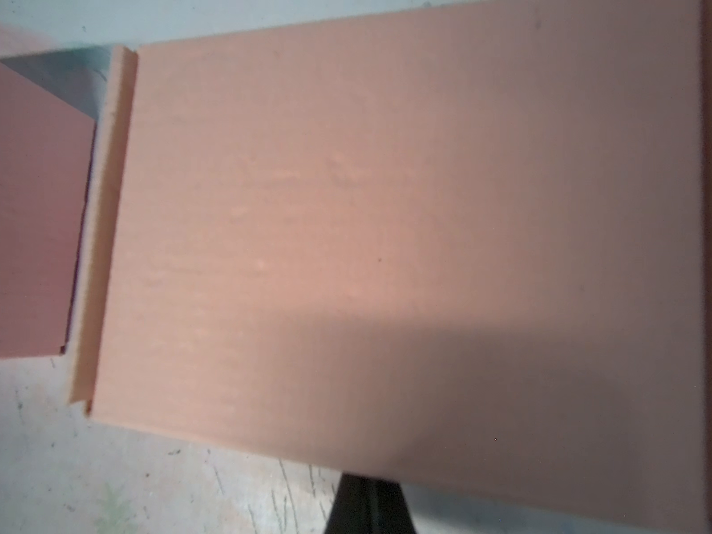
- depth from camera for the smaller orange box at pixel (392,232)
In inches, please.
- 2.9 in.
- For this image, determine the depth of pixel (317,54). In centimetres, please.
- 8.7 cm.
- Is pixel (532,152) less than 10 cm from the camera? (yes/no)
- Yes.
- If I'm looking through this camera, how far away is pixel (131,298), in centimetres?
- 8.9 cm.
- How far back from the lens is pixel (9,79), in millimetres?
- 121 mm.
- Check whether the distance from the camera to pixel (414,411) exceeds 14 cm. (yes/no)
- No.
